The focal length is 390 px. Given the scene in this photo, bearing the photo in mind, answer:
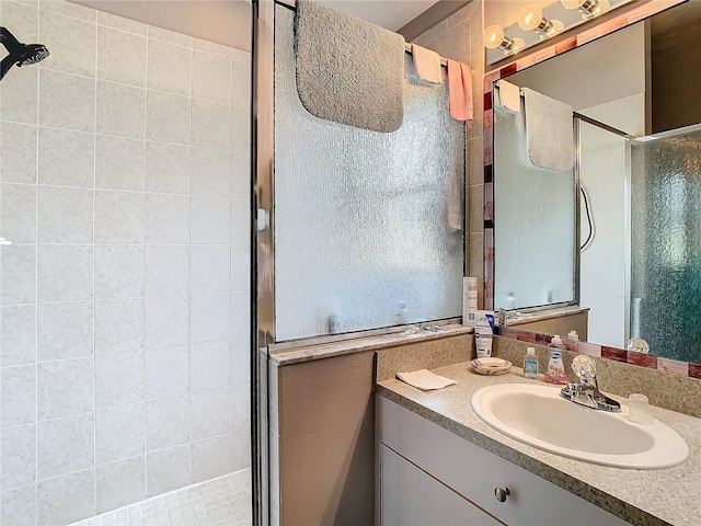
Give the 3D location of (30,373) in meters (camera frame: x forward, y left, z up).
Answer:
(1.65, 1.37, -0.47)

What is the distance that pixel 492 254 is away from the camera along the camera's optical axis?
1.59 meters

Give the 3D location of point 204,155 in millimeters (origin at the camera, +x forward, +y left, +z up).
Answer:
(2045, 773, 570)

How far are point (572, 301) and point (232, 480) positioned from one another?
6.29 feet

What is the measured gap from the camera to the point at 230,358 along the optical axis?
2162 mm

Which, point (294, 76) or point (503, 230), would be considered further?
point (503, 230)

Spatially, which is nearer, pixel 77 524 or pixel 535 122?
pixel 535 122

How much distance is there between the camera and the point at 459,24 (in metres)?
1.71

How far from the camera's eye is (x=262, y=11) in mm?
1167

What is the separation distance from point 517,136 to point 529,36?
1.18 feet

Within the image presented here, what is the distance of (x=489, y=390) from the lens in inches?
47.2

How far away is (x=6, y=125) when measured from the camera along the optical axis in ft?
5.23

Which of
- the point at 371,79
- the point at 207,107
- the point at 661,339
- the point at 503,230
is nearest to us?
the point at 661,339

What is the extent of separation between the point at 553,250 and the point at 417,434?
2.76 feet

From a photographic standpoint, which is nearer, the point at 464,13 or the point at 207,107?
the point at 464,13

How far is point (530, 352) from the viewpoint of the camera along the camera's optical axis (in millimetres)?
1354

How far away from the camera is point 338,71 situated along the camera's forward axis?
1260 mm

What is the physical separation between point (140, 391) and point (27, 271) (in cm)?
73

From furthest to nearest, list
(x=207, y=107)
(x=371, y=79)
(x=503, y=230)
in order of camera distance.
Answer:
1. (x=207, y=107)
2. (x=503, y=230)
3. (x=371, y=79)

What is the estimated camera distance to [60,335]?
1708 mm

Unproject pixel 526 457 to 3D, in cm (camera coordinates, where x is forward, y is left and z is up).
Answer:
(85, -39, -43)

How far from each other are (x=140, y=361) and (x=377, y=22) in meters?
2.08

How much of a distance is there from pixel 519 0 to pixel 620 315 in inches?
48.1
